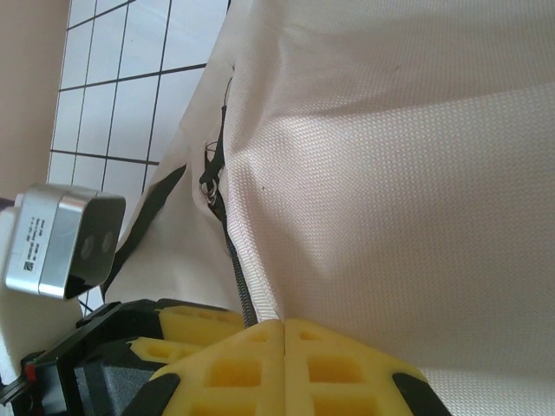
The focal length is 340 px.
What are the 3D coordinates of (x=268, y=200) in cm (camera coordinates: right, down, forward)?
(-0.3, -0.3, 10.6)

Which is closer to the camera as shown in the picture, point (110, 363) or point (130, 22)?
point (110, 363)

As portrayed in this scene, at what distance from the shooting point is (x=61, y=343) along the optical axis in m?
0.134

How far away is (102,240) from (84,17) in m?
0.529

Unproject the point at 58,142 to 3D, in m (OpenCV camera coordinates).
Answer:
(-0.356, -0.112, 0.552)

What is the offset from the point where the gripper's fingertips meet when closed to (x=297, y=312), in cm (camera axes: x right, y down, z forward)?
(0.4, -0.5, 0.8)

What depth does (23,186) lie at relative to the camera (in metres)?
0.600

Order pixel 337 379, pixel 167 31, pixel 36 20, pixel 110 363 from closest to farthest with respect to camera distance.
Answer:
1. pixel 337 379
2. pixel 110 363
3. pixel 167 31
4. pixel 36 20

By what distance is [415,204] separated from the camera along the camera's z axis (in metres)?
0.089

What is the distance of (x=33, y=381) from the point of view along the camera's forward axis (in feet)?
0.387

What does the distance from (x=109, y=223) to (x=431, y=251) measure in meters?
0.132

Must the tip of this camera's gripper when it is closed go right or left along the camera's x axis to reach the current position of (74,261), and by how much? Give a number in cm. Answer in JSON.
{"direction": "left", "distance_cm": 8.0}

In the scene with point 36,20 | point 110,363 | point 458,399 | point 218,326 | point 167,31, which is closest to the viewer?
point 458,399

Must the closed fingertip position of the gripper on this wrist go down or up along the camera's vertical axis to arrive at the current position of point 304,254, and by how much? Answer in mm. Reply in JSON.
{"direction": "up", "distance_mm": 22}

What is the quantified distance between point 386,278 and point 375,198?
22 mm

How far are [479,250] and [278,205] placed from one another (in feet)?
0.181

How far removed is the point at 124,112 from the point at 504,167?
434mm

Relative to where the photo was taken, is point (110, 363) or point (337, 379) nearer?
point (337, 379)

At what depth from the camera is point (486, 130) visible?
82 mm

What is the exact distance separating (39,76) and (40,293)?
0.632m

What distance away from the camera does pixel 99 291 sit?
1.427ft

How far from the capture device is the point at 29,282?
0.127 m

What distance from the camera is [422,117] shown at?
0.284ft

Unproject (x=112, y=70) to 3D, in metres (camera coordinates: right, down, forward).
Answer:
(-0.219, -0.187, 0.451)

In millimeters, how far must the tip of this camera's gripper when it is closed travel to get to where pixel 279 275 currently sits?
19

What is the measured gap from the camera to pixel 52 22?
0.601 meters

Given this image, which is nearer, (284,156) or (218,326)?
(284,156)
